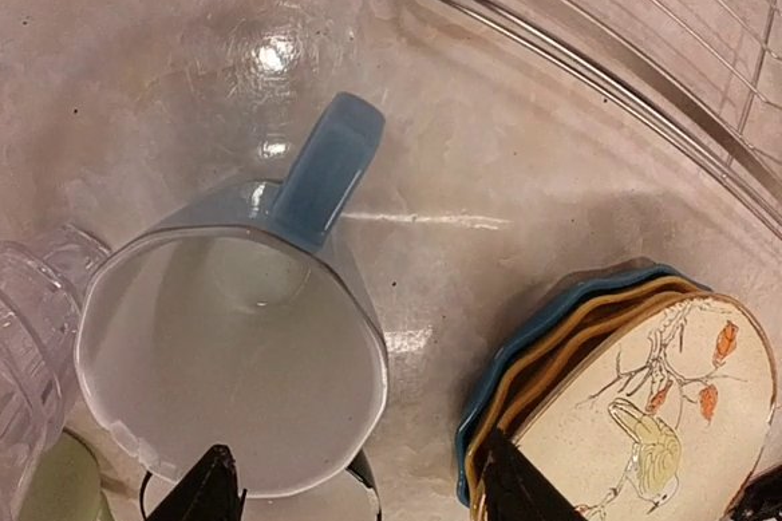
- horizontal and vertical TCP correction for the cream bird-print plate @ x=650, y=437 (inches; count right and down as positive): 6.3, 4.1
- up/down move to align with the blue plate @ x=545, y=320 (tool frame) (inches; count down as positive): 1.8
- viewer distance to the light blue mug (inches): 7.1
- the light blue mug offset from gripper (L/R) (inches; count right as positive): -1.2
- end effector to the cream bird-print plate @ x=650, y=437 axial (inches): 2.9
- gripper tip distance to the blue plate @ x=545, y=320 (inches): 6.0
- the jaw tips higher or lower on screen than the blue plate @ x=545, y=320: lower
